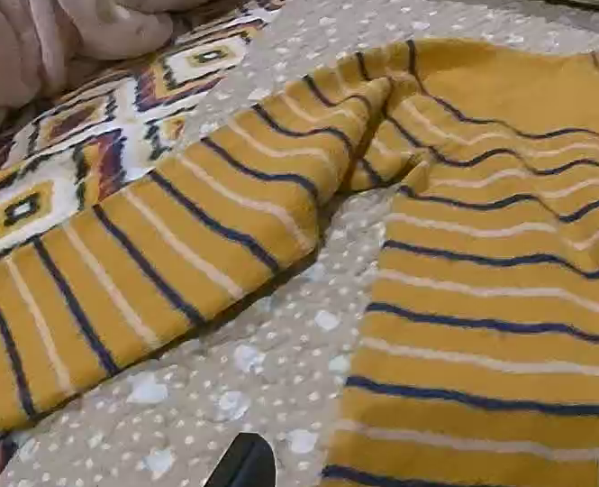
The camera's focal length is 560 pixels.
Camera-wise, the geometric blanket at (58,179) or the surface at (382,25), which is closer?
Of the geometric blanket at (58,179) and the surface at (382,25), the one in front from the camera's view is the geometric blanket at (58,179).
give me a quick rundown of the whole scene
A mustard yellow knit top with navy and cream stripes is laid out on a beige bedspread with white spots, one sleeve stretching off to the left. Behind the sleeve at upper left there's a cloth with a multicolored diamond pattern and some bunched-up pinkish fabric. A dark rounded tip, probably part of the gripper, pokes in at the bottom edge.
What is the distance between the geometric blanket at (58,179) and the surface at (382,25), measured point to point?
Taking depth into account, the geometric blanket at (58,179) and the surface at (382,25) are 332 millimetres apart.
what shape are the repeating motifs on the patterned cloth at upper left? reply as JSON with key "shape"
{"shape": "diamond"}
